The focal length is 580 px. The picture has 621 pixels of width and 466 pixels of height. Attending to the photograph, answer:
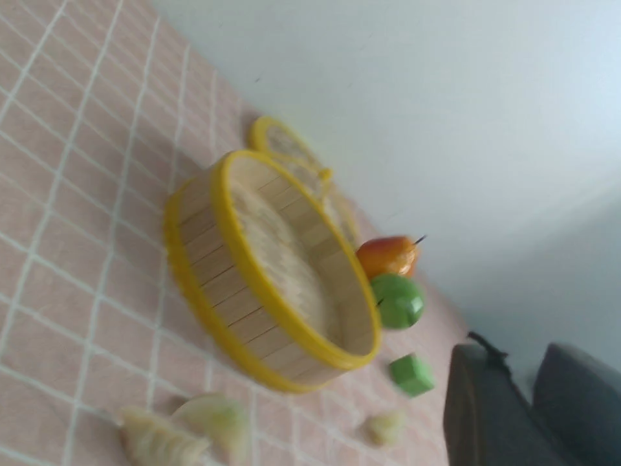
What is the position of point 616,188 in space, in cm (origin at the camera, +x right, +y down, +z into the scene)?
(49.1, -7.2, 96.4)

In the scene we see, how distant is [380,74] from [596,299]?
611 mm

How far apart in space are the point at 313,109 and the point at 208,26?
0.18 meters

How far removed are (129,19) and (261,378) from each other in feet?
1.26

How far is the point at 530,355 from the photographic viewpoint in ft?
3.90

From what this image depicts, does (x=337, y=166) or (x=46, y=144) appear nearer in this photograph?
(x=46, y=144)

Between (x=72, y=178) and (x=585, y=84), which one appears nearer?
(x=72, y=178)

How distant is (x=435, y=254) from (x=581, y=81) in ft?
1.17

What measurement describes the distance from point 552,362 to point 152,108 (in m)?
0.47

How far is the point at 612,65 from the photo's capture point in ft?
2.67

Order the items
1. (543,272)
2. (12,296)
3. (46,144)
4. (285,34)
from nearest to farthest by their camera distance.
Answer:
1. (12,296)
2. (46,144)
3. (285,34)
4. (543,272)

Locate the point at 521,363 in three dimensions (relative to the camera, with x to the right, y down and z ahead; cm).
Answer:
(42.5, 26.4, 119.9)

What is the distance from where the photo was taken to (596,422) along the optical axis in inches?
3.71

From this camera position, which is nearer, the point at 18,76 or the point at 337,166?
the point at 18,76

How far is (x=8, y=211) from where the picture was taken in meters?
0.31

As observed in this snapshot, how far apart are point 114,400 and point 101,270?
0.08 m

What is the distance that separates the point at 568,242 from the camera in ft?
3.38

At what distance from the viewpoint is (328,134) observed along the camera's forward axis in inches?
32.98

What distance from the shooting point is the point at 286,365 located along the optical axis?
0.40 m

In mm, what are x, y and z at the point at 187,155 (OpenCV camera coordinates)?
(-112, -71, 532)

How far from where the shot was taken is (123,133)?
454 mm

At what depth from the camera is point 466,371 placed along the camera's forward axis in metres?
0.11

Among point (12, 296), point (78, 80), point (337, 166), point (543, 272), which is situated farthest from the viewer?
point (543, 272)
